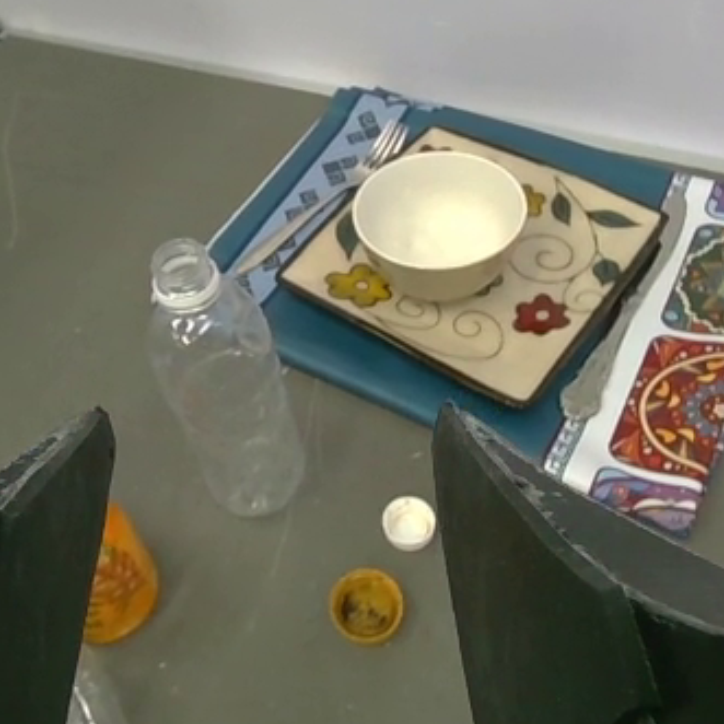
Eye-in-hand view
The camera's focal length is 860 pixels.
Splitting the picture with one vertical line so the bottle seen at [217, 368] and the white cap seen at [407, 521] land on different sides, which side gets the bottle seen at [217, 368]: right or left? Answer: left
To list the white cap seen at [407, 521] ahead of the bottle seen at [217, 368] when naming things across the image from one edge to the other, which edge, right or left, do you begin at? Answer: right
